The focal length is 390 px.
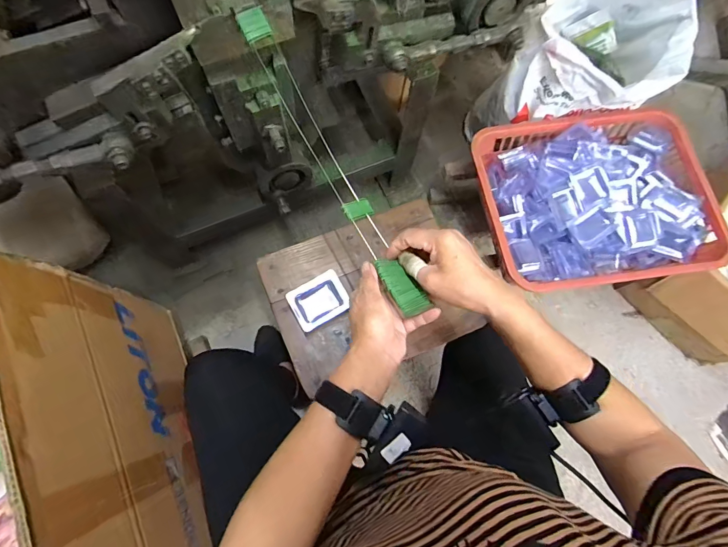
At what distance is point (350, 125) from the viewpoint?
52.48 inches

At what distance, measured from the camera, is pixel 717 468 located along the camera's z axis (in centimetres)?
108.8

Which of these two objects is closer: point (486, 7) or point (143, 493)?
point (143, 493)

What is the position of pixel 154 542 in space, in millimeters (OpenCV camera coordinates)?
(-251, 321, 469)

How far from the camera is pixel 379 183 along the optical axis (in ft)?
3.926

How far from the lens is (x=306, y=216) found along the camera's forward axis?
1.139 metres

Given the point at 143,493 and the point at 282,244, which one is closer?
the point at 143,493

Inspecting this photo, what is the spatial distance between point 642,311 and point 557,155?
0.615m

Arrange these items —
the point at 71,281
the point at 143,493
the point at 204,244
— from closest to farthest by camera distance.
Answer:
the point at 143,493 < the point at 71,281 < the point at 204,244

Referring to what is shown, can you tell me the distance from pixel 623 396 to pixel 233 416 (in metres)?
0.511

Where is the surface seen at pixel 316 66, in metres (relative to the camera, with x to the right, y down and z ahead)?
(-0.088, -0.380, 0.713)

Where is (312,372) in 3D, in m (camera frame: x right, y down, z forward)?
(-0.079, 0.152, 0.605)

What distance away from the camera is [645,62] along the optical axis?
0.957 m

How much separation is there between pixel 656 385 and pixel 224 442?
1180 millimetres

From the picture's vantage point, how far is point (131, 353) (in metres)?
0.599

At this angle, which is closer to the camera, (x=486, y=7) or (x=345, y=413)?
(x=345, y=413)

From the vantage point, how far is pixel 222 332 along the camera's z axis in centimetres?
105.7

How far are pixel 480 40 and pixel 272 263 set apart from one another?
1.765 ft

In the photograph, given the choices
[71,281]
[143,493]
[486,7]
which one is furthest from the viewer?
[486,7]

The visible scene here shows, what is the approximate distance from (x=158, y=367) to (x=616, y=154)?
1.053 m

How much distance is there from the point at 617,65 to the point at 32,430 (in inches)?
52.84

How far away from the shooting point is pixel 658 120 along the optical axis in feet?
2.938

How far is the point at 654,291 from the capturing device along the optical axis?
102.6 cm
